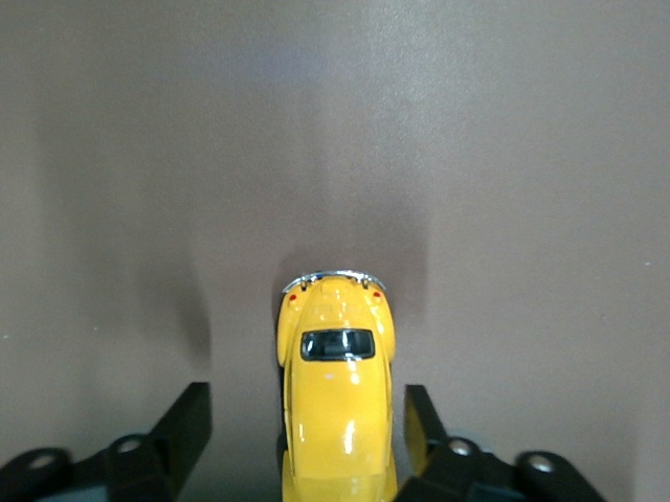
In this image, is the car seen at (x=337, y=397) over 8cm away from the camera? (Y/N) Y
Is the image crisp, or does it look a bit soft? It looks a bit soft and grainy, especially across the plain grey surface.
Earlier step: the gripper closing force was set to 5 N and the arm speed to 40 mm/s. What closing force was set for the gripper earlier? The gripper closing force was set to 5 N.
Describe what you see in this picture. A yellow toy car with a dark window and silver bumper sits on a plain grey surface between two black gripper fingers.
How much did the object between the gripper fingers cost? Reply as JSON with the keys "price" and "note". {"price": null, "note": "The price can't be told from the photo."}
